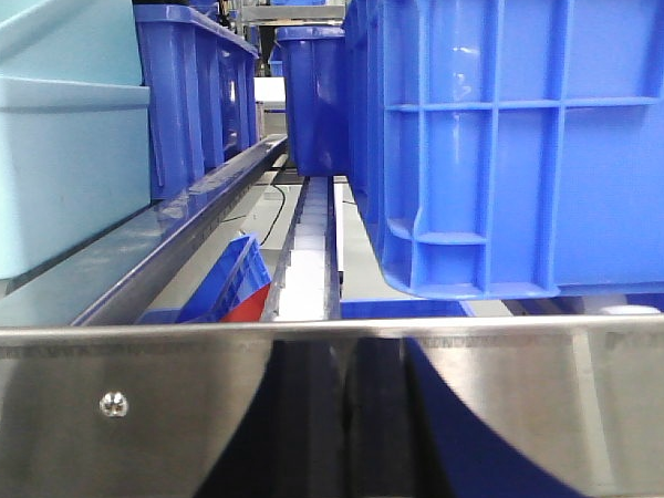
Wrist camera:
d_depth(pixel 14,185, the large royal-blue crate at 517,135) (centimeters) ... 4.9
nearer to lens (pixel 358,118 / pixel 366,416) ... pixel 366,416
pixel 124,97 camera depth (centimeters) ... 40.9
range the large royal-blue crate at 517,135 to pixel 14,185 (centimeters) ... 24.2
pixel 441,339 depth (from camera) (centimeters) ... 20.1
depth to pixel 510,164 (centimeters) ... 23.1
